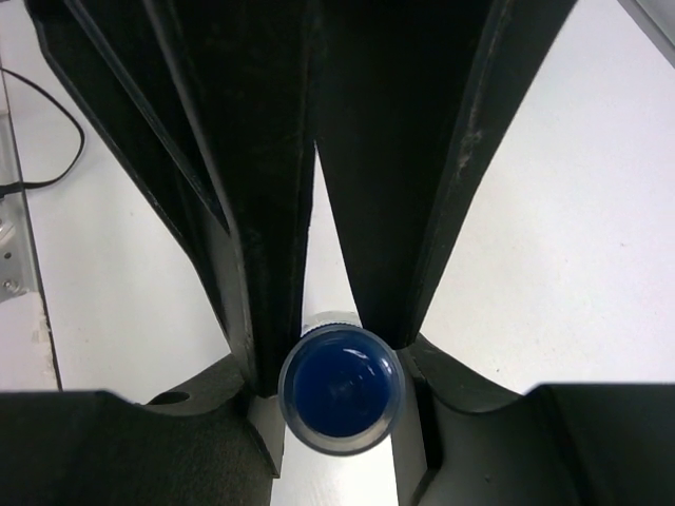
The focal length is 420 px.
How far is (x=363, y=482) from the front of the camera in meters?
0.32

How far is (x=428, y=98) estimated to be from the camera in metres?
0.06

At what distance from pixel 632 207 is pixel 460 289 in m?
0.20

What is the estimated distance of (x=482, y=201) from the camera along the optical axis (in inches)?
15.83

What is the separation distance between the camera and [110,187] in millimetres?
400

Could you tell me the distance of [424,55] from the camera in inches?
2.23

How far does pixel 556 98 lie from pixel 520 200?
13.8 centimetres

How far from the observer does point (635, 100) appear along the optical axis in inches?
17.66

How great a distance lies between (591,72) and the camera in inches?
18.13

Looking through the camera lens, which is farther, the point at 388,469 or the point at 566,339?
the point at 566,339

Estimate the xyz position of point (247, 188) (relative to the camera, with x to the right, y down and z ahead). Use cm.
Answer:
(-1.2, -0.8, 5.1)

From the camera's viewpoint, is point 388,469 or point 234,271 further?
point 388,469

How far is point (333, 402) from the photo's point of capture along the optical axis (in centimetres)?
8.2

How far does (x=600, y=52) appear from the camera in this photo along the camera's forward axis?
1.543 feet

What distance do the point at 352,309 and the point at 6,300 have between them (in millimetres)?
300

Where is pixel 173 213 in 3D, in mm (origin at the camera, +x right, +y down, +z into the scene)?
(-27, -7, 67)

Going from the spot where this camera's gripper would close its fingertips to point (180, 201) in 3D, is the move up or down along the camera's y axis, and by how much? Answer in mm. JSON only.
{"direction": "up", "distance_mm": 32}

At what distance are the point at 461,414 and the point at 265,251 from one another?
0.110 feet

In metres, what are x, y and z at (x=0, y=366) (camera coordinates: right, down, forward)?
(-0.282, 0.091, 0.338)

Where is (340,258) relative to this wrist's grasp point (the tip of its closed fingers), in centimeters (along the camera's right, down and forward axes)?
(0.0, -2.1, 23.2)

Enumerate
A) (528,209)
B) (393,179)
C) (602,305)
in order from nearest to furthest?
(393,179) → (602,305) → (528,209)

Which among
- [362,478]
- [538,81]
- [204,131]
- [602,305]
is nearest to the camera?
[204,131]

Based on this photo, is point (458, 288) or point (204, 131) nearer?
point (204, 131)

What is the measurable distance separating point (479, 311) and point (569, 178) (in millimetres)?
173

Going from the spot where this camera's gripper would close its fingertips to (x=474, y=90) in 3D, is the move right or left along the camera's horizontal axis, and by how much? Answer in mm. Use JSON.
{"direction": "right", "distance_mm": 20}

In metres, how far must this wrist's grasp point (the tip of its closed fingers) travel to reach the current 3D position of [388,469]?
0.23
